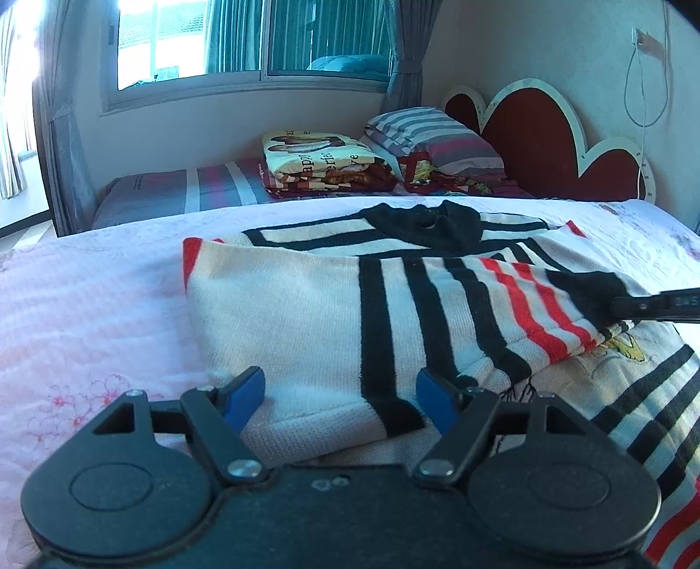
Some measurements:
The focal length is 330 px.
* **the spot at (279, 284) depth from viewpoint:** 20.3 cm
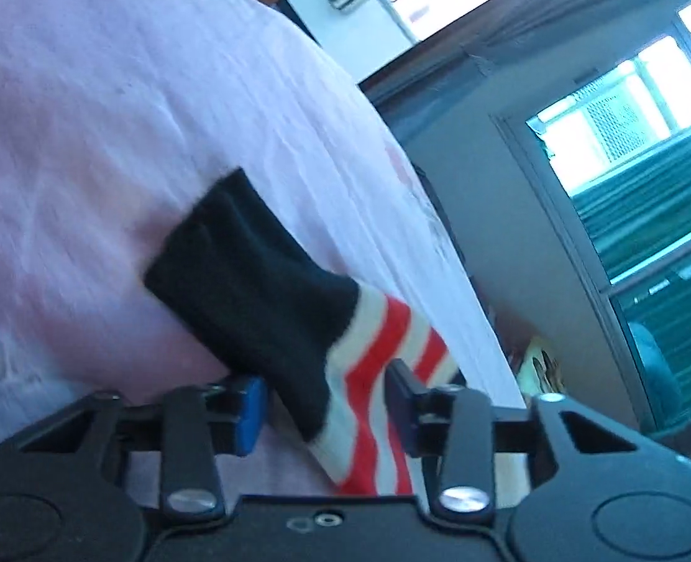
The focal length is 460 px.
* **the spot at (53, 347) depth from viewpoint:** 8.9 cm
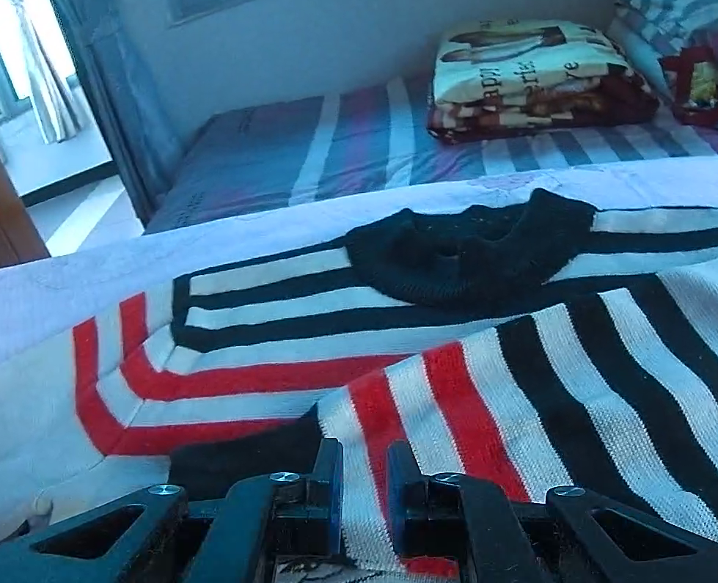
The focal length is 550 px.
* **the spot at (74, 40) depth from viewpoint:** 143.0 cm
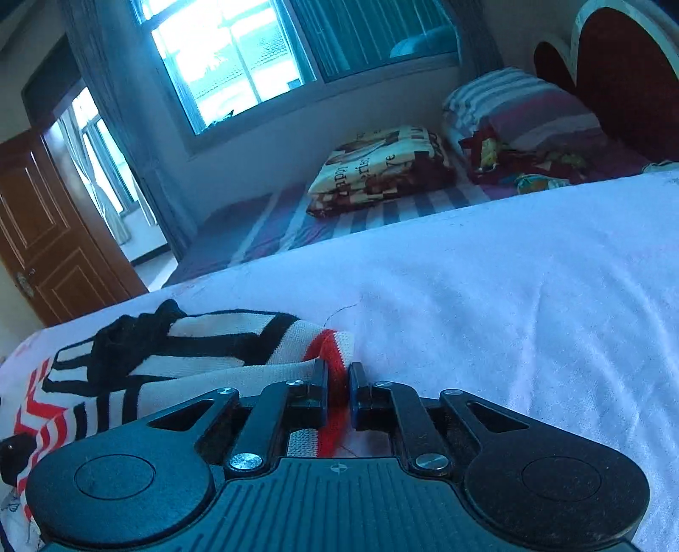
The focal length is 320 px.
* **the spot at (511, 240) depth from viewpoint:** 19.3 cm
